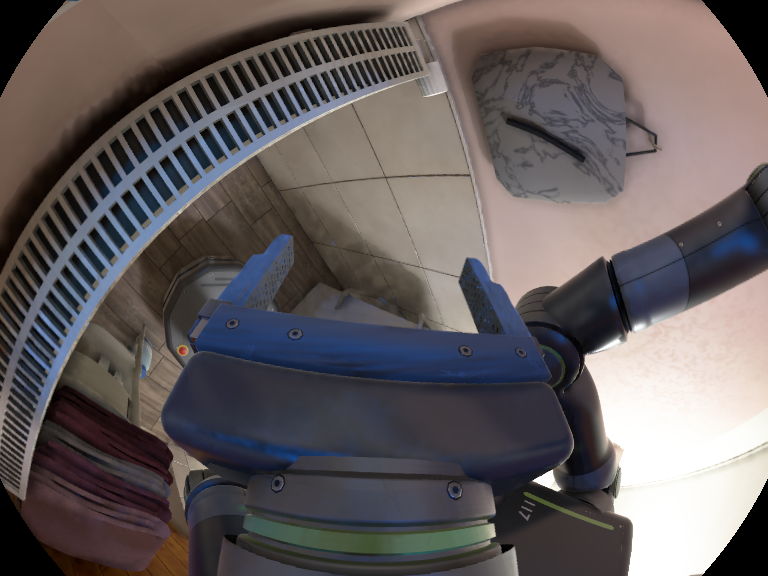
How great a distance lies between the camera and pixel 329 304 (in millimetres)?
1267

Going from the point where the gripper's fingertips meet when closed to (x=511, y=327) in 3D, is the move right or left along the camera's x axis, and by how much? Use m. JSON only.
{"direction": "right", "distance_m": 0.060}

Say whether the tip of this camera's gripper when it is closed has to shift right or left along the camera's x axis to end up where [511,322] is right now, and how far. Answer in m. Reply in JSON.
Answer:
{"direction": "right", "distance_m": 0.062}

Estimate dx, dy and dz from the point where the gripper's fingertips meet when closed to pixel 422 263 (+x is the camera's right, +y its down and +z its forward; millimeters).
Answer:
(130, -62, 678)

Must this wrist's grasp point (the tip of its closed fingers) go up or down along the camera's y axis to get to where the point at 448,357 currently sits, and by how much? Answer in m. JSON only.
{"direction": "down", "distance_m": 0.039}

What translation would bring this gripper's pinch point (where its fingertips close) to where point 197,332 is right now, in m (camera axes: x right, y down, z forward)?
(-0.063, 0.035, -0.088)

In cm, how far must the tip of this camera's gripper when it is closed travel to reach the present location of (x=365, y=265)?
98.2

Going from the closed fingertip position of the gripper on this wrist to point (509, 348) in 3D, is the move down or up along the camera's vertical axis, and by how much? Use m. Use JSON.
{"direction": "down", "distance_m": 0.039}

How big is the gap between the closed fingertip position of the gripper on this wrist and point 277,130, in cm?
14.2

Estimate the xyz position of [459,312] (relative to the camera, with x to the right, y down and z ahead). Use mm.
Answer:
(276, 89, 914)

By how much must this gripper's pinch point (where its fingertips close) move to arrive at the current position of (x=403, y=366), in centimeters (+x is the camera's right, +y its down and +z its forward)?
(0.8, 4.0, -9.6)

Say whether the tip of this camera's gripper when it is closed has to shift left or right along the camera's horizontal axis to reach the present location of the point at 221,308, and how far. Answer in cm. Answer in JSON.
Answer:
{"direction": "left", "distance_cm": 5.0}

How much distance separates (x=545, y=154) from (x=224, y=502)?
539 millimetres

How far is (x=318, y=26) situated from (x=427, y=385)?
15.14 inches

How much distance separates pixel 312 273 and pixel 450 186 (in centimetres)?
104.8

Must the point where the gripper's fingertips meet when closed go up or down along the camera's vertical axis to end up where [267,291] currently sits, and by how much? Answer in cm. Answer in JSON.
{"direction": "down", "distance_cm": 2.0}

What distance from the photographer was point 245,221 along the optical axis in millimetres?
1069

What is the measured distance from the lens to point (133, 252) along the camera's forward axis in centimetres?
12.1

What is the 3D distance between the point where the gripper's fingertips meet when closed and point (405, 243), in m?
0.671

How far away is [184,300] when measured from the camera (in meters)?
0.739
